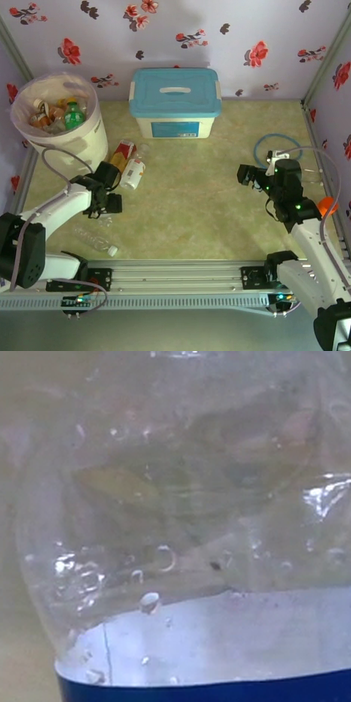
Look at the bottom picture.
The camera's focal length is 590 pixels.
Query: Tell me: the spot at (268, 664) or the spot at (14, 541), which is nearer the camera? Tell me briefly.
Result: The spot at (268, 664) is closer.
Query: How far off is the spot at (205, 619) from the spot at (176, 671)? Tell me briefly.
Result: Roughly 6 mm.
Query: What distance is the spot at (194, 628) from the camera at? Tell me briefly.
Result: Depth: 66 mm.
Query: Judging from the image, how far is the spot at (92, 701) from the spot at (136, 640)? Tell me briefly.
Result: 10 mm or so.
Query: The spot at (176, 671) is how far from the camera? Tell me briefly.
Result: Its depth is about 65 mm.
